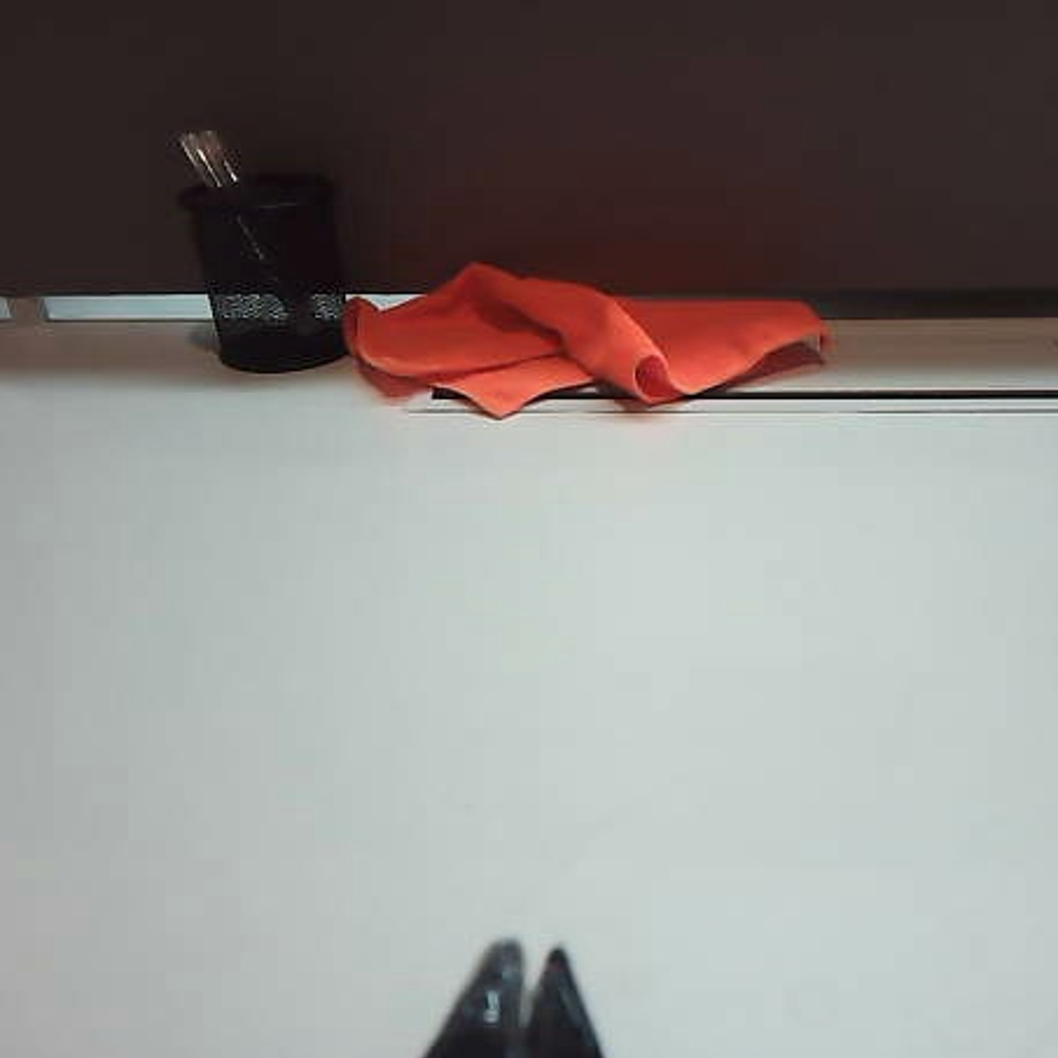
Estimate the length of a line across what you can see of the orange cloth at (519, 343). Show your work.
Actual size ≈ 26.5 cm
Edge pixels: (343, 323), (746, 371)
Size in the image = √((746 - 343)² + (371 - 323)²) = 406 px
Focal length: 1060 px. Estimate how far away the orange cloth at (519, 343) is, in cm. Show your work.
Distance = focal length × actual size / size in the image = 1060 × 26.5 / 406 = 69.2 cm
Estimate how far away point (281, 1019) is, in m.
0.274
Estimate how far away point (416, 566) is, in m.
0.464
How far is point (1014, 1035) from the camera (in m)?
0.264
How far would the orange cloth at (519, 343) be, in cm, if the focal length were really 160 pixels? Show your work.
Distance = focal length × actual size / size in the image = 160 × 26.5 / 406 = 10.4 cm
